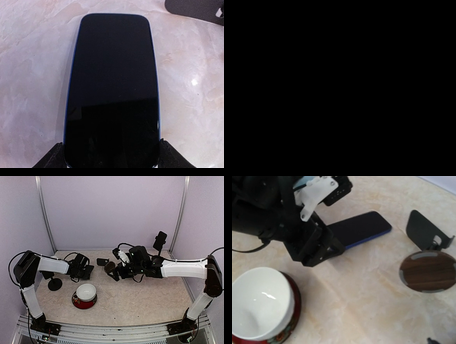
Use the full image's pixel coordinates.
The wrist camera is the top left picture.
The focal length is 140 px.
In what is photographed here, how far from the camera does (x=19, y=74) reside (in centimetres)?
13.4

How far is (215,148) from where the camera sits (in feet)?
0.360

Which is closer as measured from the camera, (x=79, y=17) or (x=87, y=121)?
(x=87, y=121)

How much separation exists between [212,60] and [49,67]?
182 millimetres

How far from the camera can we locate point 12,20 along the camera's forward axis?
0.151 m

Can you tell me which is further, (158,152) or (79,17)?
(79,17)

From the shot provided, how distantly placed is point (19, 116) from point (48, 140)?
0.145 ft

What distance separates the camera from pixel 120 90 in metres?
0.105

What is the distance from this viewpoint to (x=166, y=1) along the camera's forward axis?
12.3 cm

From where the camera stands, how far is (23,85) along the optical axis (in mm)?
131

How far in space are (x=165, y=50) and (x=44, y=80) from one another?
0.129m

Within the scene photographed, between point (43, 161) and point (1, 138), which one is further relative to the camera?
point (1, 138)

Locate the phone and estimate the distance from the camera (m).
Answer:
(111,86), 0.106 m

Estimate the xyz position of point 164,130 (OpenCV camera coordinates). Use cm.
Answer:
(4.9, 4.4, 11.8)

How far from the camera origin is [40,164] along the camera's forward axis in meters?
0.062

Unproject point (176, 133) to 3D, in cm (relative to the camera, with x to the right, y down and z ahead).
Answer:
(6.2, 4.7, 11.6)

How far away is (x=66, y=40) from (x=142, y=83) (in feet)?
0.302

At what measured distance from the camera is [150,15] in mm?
140
